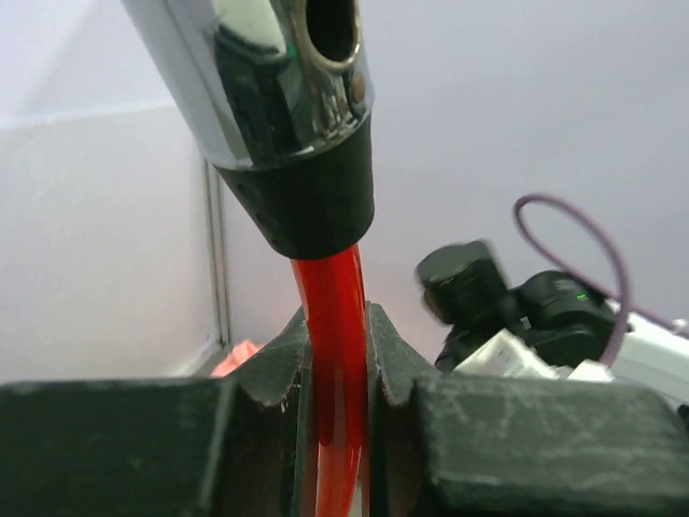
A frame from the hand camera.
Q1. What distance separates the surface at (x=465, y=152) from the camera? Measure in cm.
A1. 68.9cm

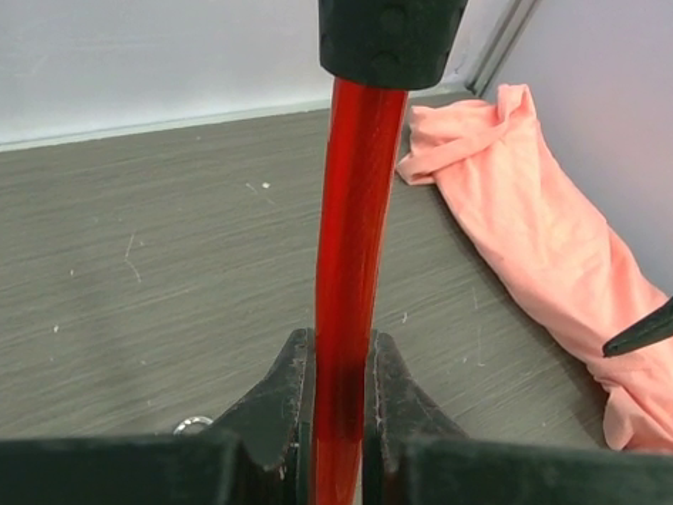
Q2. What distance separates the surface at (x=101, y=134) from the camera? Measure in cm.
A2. 60.1cm

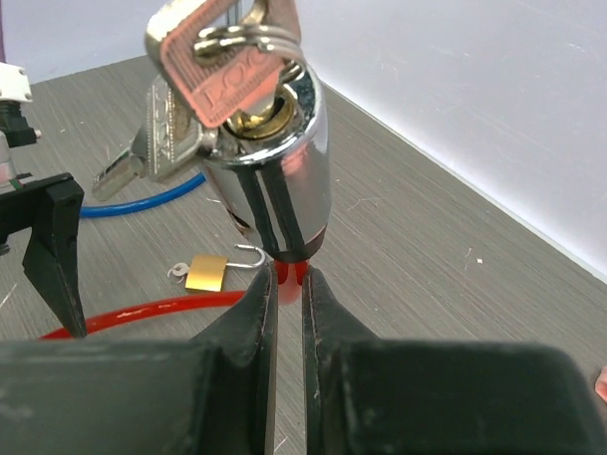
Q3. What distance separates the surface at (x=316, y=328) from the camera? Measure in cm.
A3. 8.7cm

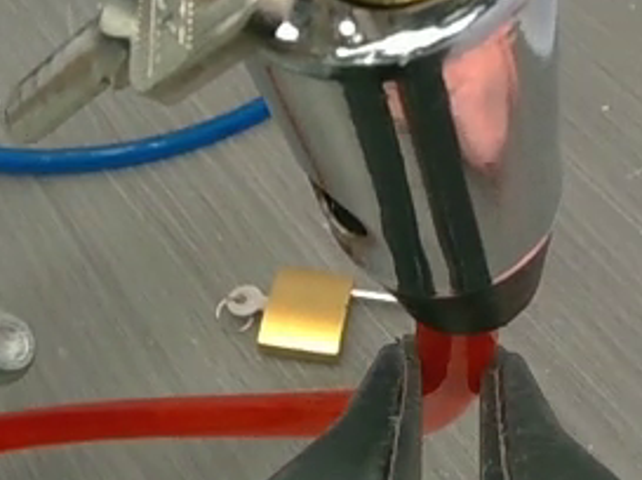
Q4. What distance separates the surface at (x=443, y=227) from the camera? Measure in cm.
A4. 9.7cm

